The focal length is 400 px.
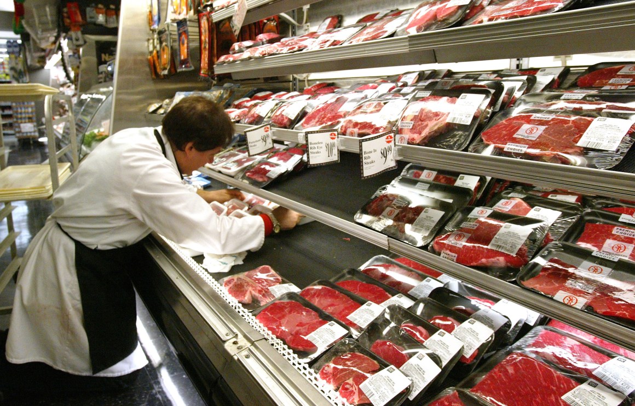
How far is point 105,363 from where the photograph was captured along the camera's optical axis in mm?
2188

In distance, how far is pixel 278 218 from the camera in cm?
238

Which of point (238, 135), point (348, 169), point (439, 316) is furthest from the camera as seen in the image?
point (238, 135)

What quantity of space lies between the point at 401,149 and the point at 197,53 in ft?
9.17

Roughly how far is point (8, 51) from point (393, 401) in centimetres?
1645

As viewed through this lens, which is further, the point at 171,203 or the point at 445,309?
the point at 171,203

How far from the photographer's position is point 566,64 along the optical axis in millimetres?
1840

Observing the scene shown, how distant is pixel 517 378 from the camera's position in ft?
4.04

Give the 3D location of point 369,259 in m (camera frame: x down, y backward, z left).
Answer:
(0.29, -2.05, -0.27)

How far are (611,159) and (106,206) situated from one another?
2.02 m

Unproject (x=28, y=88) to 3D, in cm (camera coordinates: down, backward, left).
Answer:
(-78, -270, 197)

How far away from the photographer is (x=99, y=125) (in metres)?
4.71

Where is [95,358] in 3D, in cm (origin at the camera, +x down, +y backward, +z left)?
(84, -215, 120)

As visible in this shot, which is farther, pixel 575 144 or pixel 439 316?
pixel 439 316

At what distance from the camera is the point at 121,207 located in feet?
6.33

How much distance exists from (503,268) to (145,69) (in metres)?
3.99

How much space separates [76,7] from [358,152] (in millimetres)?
6337

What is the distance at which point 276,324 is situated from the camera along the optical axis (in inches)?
62.0

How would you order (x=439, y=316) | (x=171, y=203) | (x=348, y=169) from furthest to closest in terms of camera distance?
1. (x=348, y=169)
2. (x=171, y=203)
3. (x=439, y=316)

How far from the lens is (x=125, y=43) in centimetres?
391

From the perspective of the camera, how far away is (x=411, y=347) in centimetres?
135

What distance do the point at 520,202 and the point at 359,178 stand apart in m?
0.83

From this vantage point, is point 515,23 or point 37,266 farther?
point 37,266
